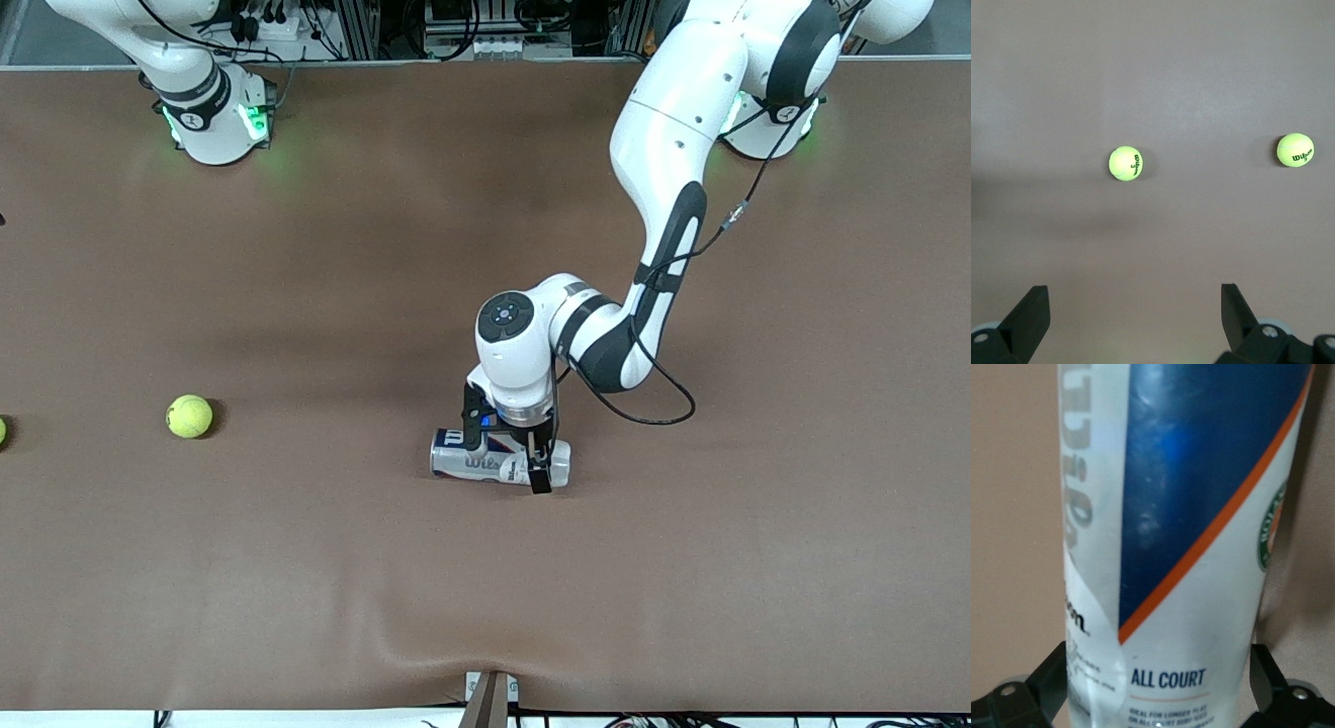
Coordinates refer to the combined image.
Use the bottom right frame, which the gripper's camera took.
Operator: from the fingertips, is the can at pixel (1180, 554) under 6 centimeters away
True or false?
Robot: false
